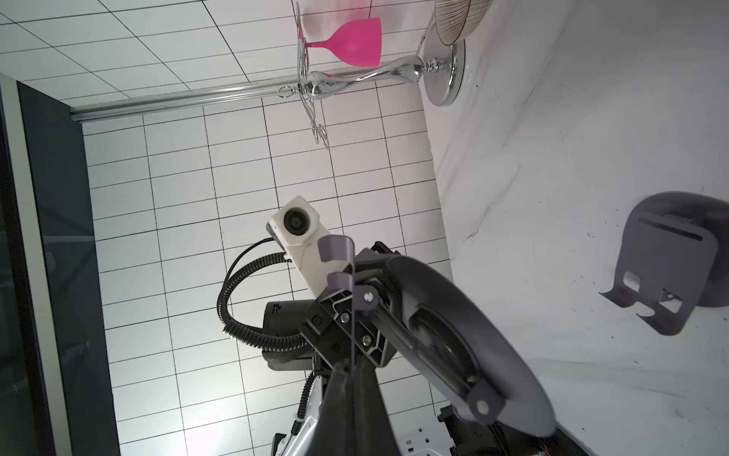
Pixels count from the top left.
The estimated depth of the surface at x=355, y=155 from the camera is 0.75 m.
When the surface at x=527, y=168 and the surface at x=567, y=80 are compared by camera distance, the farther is the surface at x=527, y=168.
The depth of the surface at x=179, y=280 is 0.71 m.
